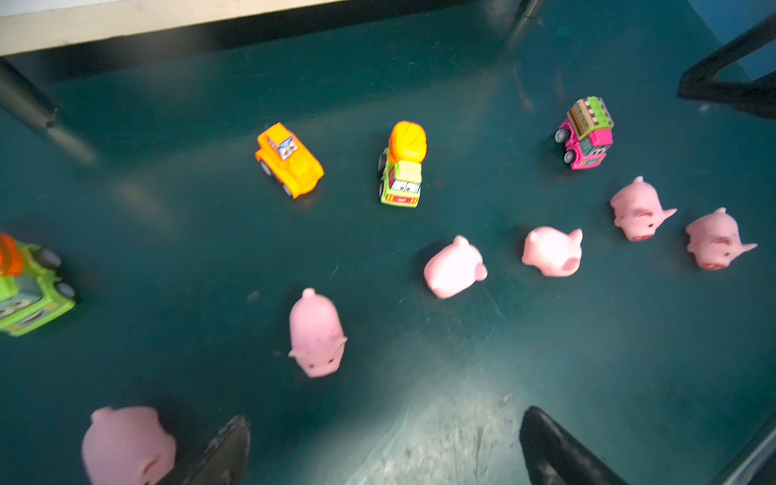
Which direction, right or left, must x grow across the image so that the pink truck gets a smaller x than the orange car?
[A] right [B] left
[B] left
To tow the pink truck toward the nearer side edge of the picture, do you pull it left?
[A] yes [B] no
[B] no
